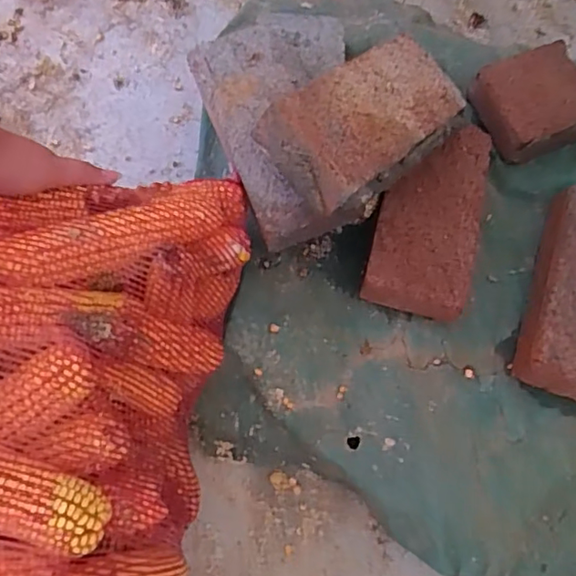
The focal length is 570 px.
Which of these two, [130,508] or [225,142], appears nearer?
[130,508]

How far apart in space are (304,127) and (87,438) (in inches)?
12.51

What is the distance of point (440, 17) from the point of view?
838 mm

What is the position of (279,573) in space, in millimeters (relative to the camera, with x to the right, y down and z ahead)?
(-10, 337, 670)

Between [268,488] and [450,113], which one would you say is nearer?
[450,113]

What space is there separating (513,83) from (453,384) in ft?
1.175

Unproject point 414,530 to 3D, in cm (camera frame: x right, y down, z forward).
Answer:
(13.4, 25.8, 59.8)

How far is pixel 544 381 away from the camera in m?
0.600

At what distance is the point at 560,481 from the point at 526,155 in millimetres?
376

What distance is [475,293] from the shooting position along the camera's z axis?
661 mm

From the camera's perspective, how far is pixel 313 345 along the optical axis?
638 mm

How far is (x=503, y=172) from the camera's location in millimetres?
703

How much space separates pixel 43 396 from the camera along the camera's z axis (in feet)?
1.481

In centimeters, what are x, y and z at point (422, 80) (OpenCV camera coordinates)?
(14.4, -22.2, 60.3)

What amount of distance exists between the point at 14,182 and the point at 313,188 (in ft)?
0.856

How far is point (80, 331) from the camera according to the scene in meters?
0.467

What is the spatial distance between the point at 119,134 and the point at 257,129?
1.159 ft

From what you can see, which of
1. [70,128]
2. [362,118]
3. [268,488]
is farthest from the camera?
[70,128]

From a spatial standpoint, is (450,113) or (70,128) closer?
(450,113)

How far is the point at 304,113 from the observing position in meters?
0.509

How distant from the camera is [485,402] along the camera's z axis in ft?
2.051

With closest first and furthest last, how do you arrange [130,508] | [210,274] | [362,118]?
[130,508]
[362,118]
[210,274]

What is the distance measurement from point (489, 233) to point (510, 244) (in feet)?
0.092
